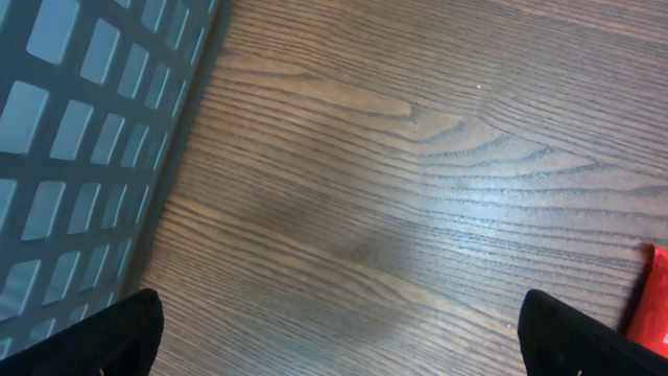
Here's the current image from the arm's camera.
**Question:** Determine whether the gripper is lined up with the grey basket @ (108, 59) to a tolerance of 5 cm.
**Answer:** no

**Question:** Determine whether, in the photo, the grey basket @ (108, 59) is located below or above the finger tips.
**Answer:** above

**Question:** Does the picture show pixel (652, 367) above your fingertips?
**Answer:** no

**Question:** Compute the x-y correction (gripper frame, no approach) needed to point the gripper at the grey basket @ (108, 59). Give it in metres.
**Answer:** left: 0.102 m; up: 0.058 m

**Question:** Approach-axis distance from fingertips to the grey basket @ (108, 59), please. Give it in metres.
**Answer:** about 0.091 m

